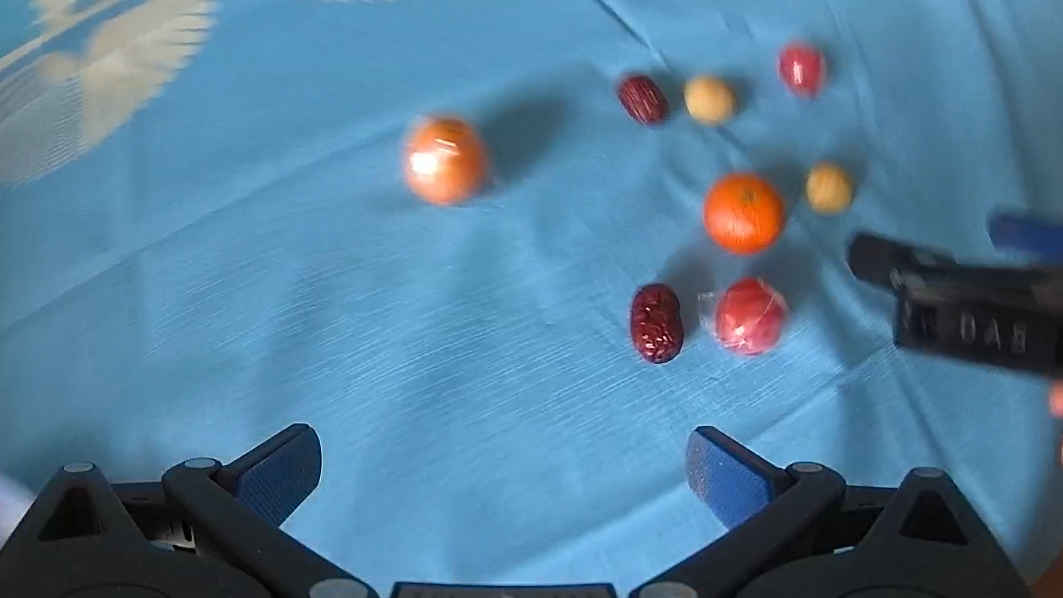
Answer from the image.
I need the width of the wrapped orange fruit located at column 445, row 158. Give it in mm. 37 mm.
Find the distance between the blue cloth located at column 296, row 282 and the wrapped orange fruit located at column 445, row 158. Give it in mm. 87 mm.
